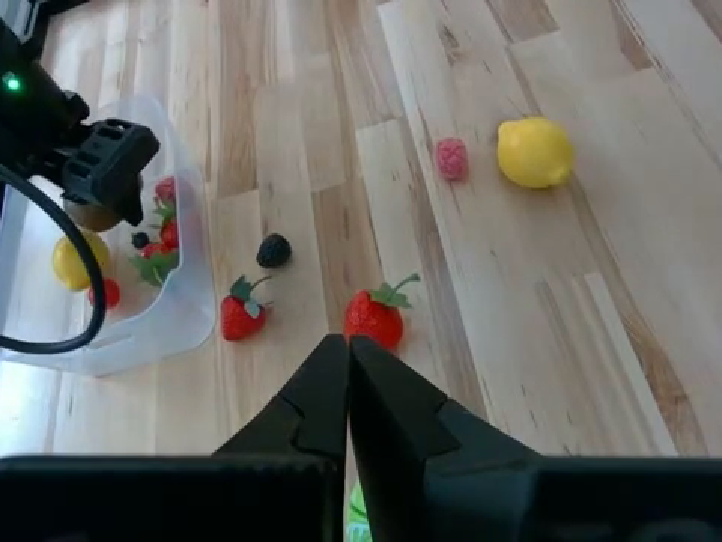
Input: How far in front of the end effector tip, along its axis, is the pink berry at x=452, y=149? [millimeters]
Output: about 256 mm
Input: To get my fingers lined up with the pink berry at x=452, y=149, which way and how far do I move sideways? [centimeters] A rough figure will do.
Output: 9 cm to the right
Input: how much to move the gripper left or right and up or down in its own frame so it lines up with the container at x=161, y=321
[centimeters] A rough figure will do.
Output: 11 cm to the left and 8 cm down
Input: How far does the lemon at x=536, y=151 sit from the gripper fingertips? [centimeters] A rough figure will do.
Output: about 26 cm
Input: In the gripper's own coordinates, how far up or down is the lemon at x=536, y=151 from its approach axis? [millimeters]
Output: 24 mm up
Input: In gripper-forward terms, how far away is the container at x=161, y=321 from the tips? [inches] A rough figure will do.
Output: about 8 in
